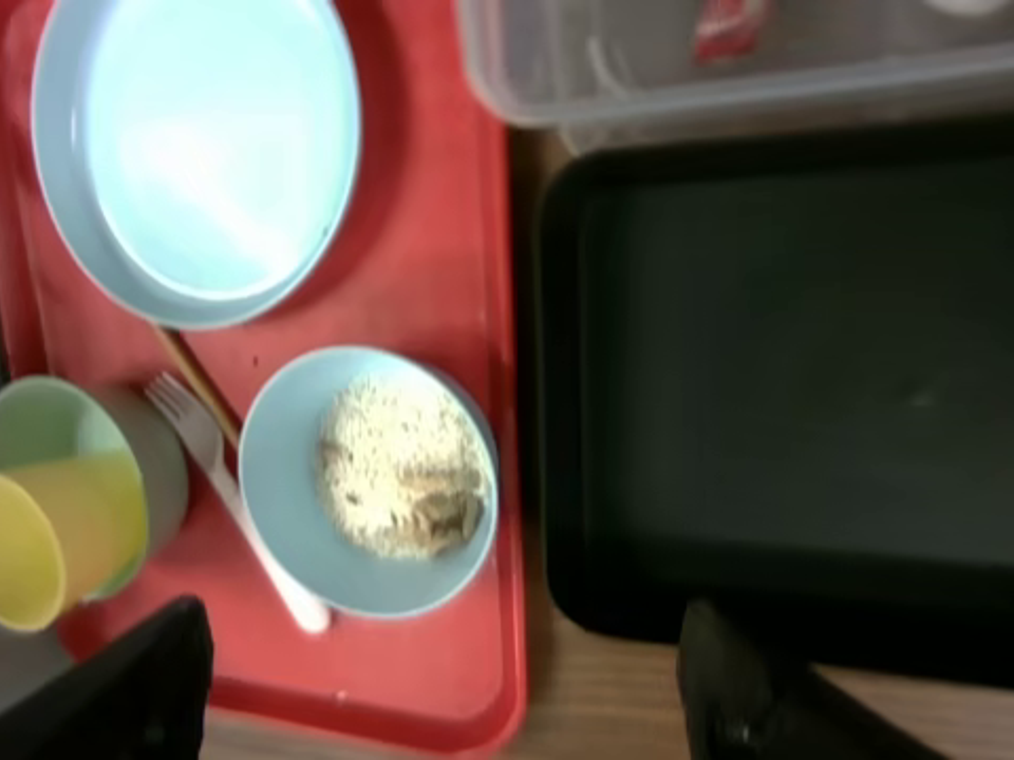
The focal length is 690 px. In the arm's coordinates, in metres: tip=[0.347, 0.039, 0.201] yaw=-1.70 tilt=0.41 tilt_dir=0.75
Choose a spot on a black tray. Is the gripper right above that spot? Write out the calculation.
Black tray: pixel (822, 307)
Where the gripper would land: (602, 382)
Error right in the image: about 0.080 m
Error up in the image: about 0.035 m
Image right, in the arm's axes = (cos(yaw), sin(yaw)) = (cos(-1.70), sin(-1.70)) = (-0.129, -0.992)
Image up, in the arm's axes = (-sin(yaw), cos(yaw)) = (0.992, -0.129)
Move = error right * image right + error up * image up = 0.080 * (-0.129, -0.992) + 0.035 * (0.992, -0.129) = (0.024, -0.084) m
Goal = tip + move = (0.347, 0.039) + (0.024, -0.084) = (0.371, -0.045) m
Length of the move = sqrt(0.024^2 + (-0.084)^2) = 0.087 m
Lined up (within 0.02 m)? 0.087 >= 0.02, so no
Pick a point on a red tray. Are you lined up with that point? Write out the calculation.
Red tray: pixel (410, 685)
Where the gripper would land: (602, 382)
Error right in the image: about -0.090 m
Error up in the image: about -0.166 m
Image right, in the arm's axes = (cos(yaw), sin(yaw)) = (cos(-1.70), sin(-1.70)) = (-0.129, -0.992)
Image up, in the arm's axes = (-sin(yaw), cos(yaw)) = (0.992, -0.129)
Move = error right * image right + error up * image up = -0.090 * (-0.129, -0.992) + (-0.166) * (0.992, -0.129) = (-0.153, 0.111) m
Goal = tip + move = (0.347, 0.039) + (-0.153, 0.111) = (0.194, 0.150) m
Length of the move = sqrt((-0.153)^2 + 0.111^2) = 0.189 m
Lined up (within 0.02 m)? 0.189 >= 0.02, so no
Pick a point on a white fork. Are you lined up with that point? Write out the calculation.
White fork: pixel (176, 402)
Where the gripper would land: (602, 382)
Error right in the image: about -0.223 m
Error up in the image: about -0.025 m
Image right, in the arm's axes = (cos(yaw), sin(yaw)) = (cos(-1.70), sin(-1.70)) = (-0.129, -0.992)
Image up, in the arm's axes = (-sin(yaw), cos(yaw)) = (0.992, -0.129)
Move = error right * image right + error up * image up = -0.223 * (-0.129, -0.992) + (-0.025) * (0.992, -0.129) = (0.004, 0.224) m
Goal = tip + move = (0.347, 0.039) + (0.004, 0.224) = (0.351, 0.263) m
Length of the move = sqrt(0.004^2 + 0.224^2) = 0.224 m
Lined up (within 0.02 m)? 0.224 >= 0.02, so no
